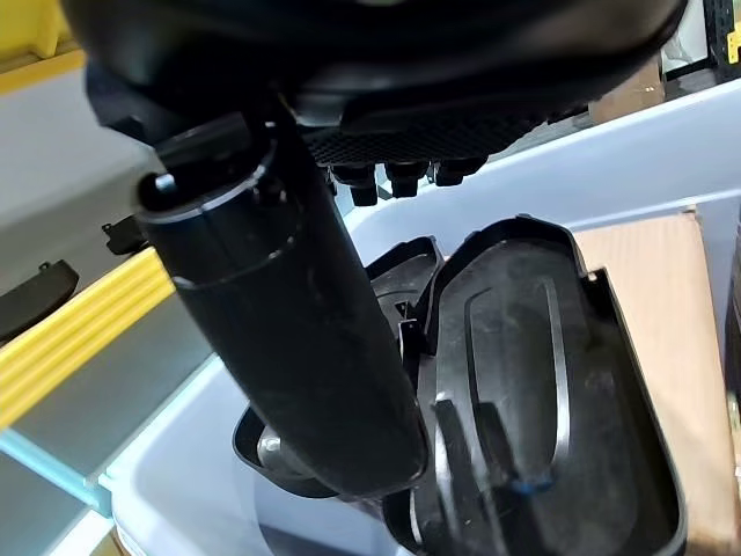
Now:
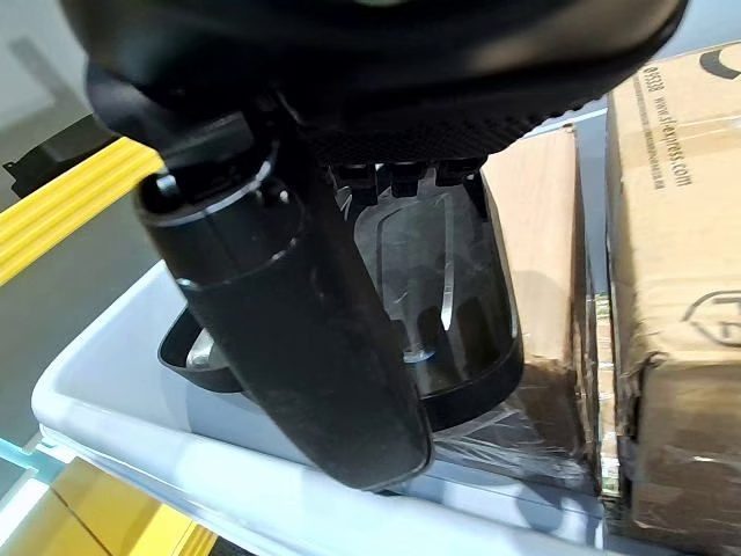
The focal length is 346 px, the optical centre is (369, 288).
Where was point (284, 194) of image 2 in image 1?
on the gripper
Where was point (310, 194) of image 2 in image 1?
on the gripper
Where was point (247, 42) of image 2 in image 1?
on the gripper
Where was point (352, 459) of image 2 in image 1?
on the gripper
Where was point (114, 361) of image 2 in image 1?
[189, 451]
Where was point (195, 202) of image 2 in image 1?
on the gripper
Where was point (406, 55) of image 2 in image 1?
on the gripper
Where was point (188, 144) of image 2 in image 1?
on the gripper
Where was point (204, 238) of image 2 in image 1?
on the gripper
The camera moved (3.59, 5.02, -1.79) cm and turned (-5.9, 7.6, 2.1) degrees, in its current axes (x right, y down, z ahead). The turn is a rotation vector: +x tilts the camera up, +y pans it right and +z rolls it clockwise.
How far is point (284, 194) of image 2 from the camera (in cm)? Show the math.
In image 1: it moves with the camera, so can't triangulate
Depth ~ 5.0 cm
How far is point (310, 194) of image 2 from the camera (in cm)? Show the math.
In image 1: it moves with the camera, so can't triangulate
Depth ~ 5.5 cm
